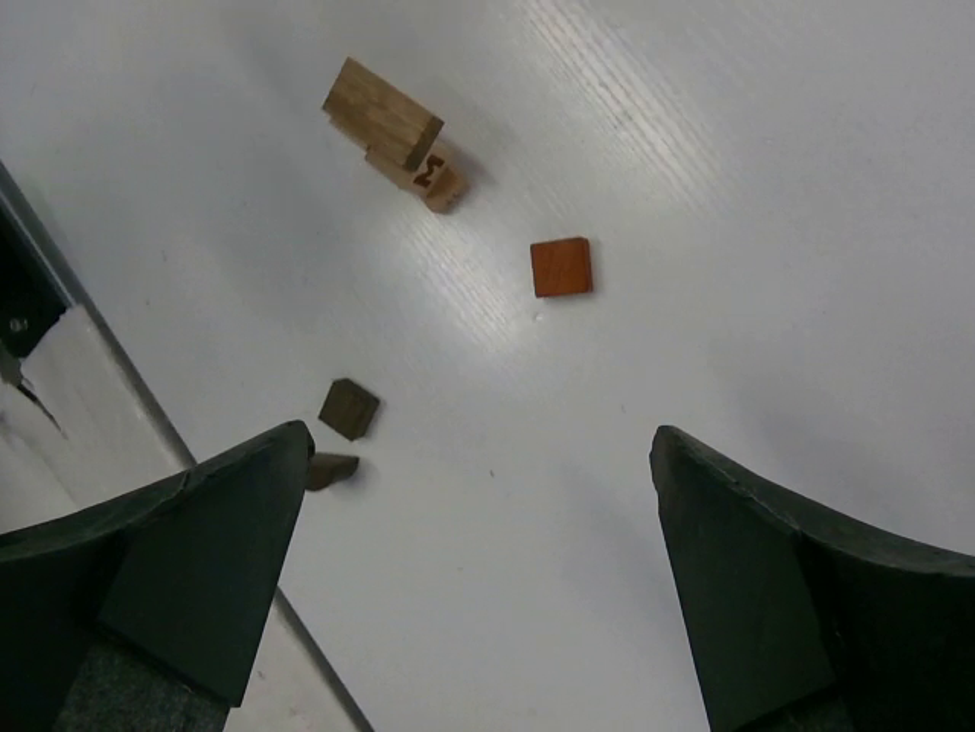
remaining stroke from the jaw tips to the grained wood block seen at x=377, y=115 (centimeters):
20.7
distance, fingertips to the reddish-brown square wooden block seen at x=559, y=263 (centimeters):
19.3
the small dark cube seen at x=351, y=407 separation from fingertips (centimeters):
24.7
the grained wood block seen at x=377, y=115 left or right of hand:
left
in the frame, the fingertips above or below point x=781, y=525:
above
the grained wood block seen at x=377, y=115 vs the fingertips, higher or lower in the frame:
higher
